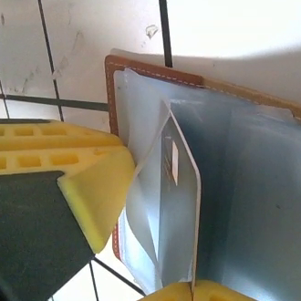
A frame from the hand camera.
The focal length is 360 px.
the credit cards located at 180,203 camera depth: 12 centimeters.
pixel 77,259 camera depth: 13 centimeters.
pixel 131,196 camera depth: 16 centimeters.
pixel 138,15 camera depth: 14 centimeters.
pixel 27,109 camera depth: 26 centimeters.
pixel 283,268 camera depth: 10 centimeters.
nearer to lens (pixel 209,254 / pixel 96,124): Pixel 209,254.
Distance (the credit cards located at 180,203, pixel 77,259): 4 centimeters.
